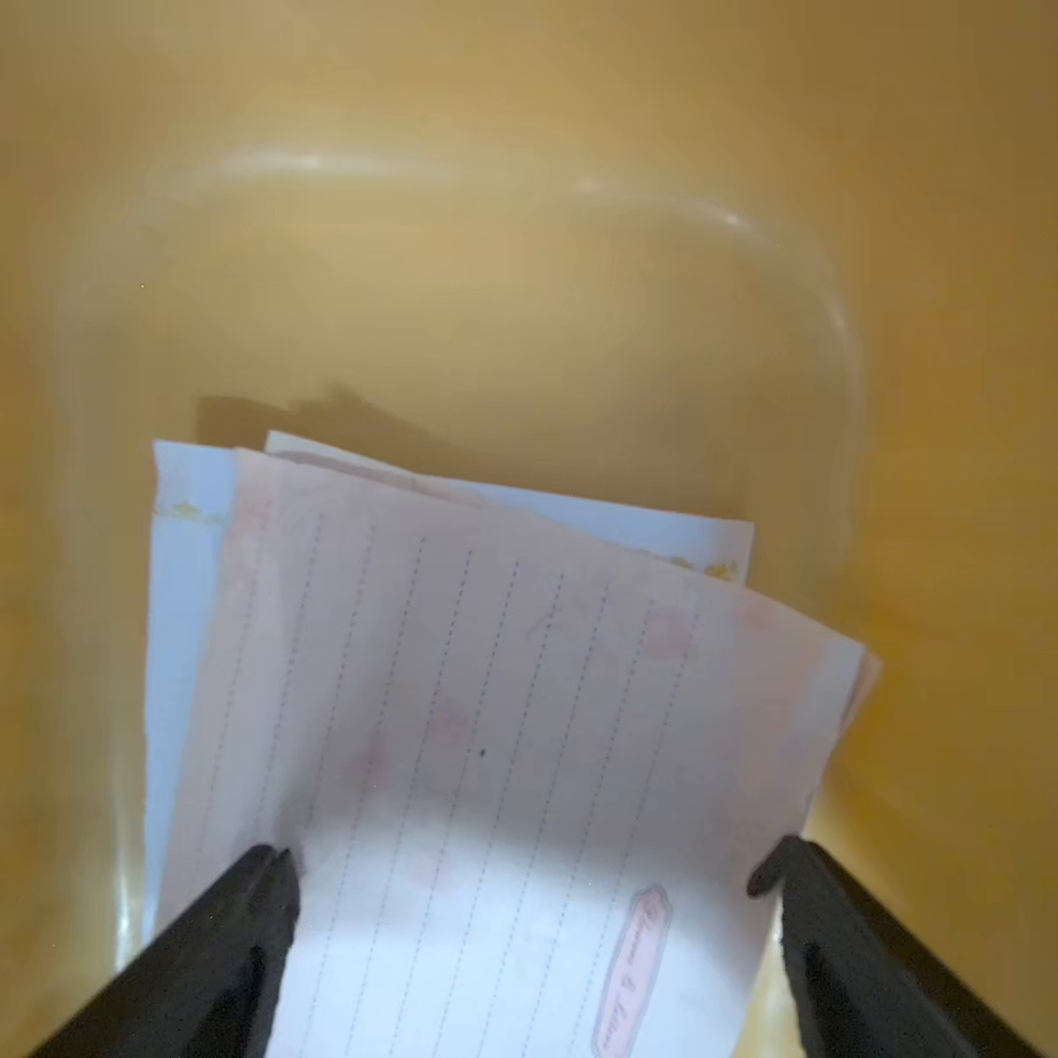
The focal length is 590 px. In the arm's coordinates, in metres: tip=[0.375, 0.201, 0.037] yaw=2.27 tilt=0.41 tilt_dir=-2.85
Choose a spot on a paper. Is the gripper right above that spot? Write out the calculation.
Paper: at (524, 725)
Where the gripper would land: (531, 834)
Offset right in the picture ≈ -0.001 m
Offset up in the picture ≈ 0.019 m
Picture right, in the arm's axes = (cos(yaw), sin(yaw)) = (cos(2.27), sin(2.27)) = (-0.644, 0.765)
Picture up, in the arm's axes = (-sin(yaw), cos(yaw)) = (-0.765, -0.644)
Move = offset right × picture right + offset up × picture up = -0.001 × (-0.644, 0.765) + 0.019 × (-0.765, -0.644) = (-0.014, -0.013) m
Goal = tip + move = (0.375, 0.201) + (-0.014, -0.013) = (0.361, 0.188) m
Distance to move = √((-0.014)² + (-0.013)²) = 0.019 m
Lined up (within 0.02 m)? 0.019 < 0.02, so yes
